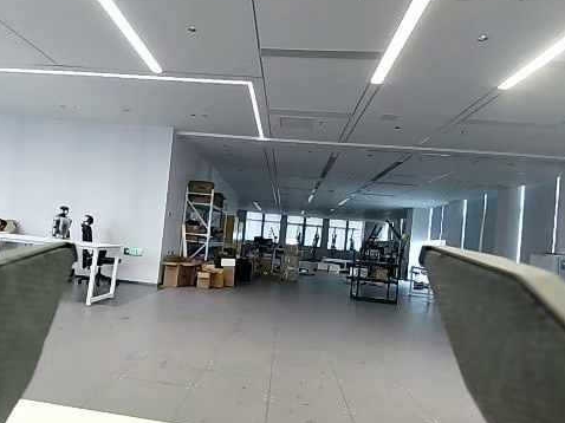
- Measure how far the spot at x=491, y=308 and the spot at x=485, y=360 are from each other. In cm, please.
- I get 1.1 cm.
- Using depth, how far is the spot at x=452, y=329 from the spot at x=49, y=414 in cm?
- Looks like 49.9 cm.
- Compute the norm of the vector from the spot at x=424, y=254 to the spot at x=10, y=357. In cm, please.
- Around 9.2 cm, point to point.
